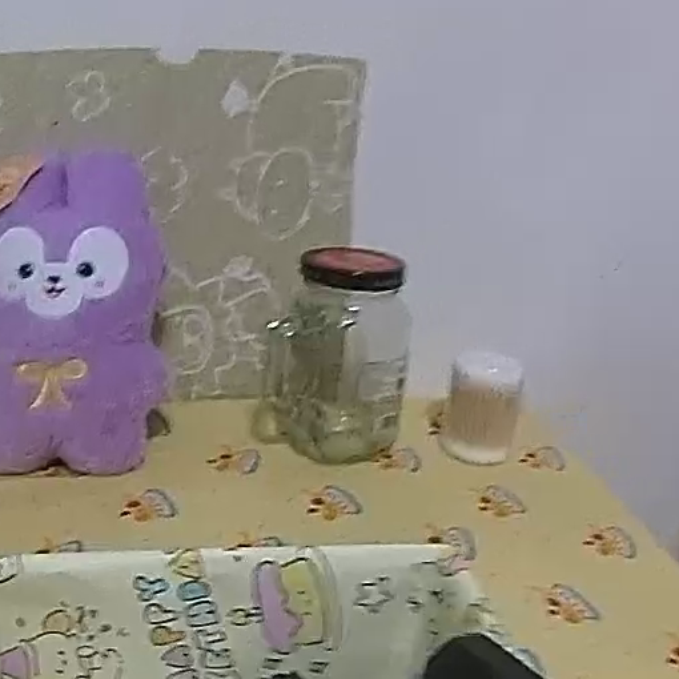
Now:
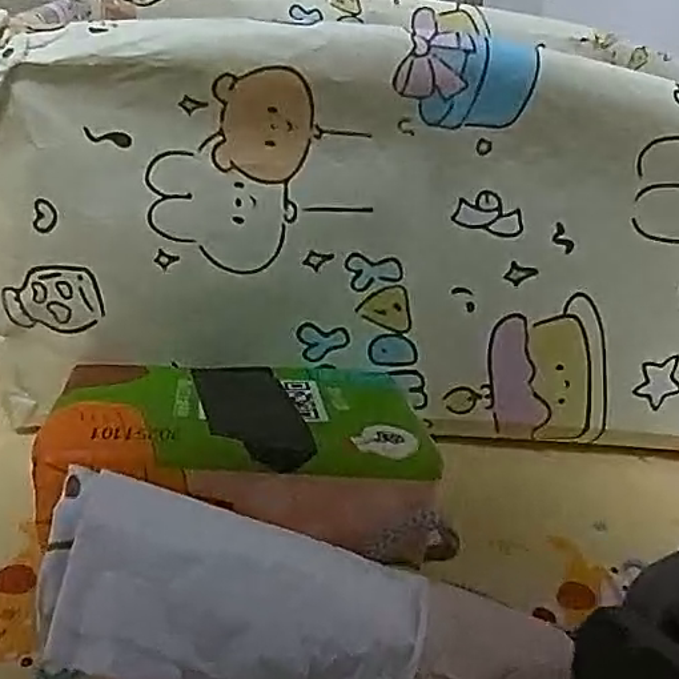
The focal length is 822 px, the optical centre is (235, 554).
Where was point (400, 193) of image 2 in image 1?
out of view
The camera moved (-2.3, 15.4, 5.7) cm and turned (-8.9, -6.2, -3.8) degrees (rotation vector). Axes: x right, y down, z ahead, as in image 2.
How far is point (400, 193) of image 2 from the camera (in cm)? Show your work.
In image 1: out of view, so can't triangulate
Depth ≈ 15.3 cm
